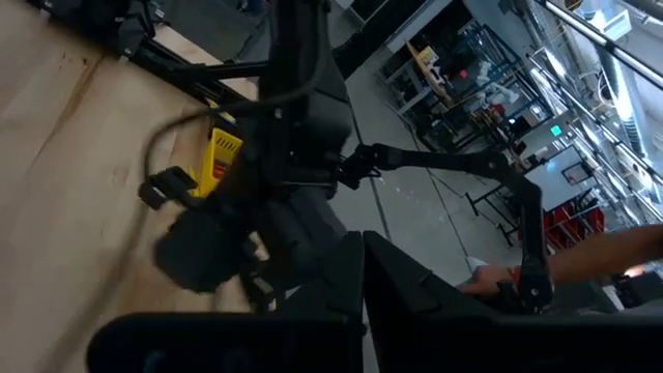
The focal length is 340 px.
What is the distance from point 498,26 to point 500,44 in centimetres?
27.8

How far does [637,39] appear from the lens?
3.710 meters

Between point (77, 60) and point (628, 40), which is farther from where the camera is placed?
point (628, 40)

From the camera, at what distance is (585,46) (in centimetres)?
453.6

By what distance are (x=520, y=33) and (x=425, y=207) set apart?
10.242ft

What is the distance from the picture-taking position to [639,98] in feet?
13.618

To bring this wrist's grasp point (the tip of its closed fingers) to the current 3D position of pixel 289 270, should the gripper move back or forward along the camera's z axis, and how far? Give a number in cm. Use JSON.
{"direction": "forward", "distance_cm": 14.5}

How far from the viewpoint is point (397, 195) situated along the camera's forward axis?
11.235 feet

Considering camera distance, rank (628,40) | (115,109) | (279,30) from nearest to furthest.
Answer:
(279,30) < (115,109) < (628,40)

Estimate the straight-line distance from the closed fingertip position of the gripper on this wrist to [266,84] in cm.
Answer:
20.5

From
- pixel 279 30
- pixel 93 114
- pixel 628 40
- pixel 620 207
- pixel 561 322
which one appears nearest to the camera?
pixel 561 322

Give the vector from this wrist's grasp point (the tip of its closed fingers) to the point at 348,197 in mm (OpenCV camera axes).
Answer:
(109, 44, 2592)

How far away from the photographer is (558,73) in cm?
475.0

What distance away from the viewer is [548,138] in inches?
191.21

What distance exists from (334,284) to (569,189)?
5.865 metres

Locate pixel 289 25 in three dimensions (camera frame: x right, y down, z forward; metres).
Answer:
(-0.036, -0.133, 0.271)

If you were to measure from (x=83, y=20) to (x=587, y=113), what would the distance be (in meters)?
5.763

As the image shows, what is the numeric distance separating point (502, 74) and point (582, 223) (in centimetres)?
246.4

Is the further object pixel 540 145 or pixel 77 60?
pixel 540 145

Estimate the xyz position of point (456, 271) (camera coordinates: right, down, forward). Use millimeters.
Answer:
(1250, 840, 3408)

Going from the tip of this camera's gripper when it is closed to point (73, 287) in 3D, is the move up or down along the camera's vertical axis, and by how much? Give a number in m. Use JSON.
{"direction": "down", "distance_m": 0.079}

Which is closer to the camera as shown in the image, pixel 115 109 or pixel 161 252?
pixel 161 252

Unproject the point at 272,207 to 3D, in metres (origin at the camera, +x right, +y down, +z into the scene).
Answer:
(-0.049, 0.015, 0.271)

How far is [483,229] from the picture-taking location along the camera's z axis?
5101 millimetres

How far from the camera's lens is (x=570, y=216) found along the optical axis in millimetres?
4880

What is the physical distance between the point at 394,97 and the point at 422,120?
2.027ft

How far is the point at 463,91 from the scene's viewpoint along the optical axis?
5.001 meters
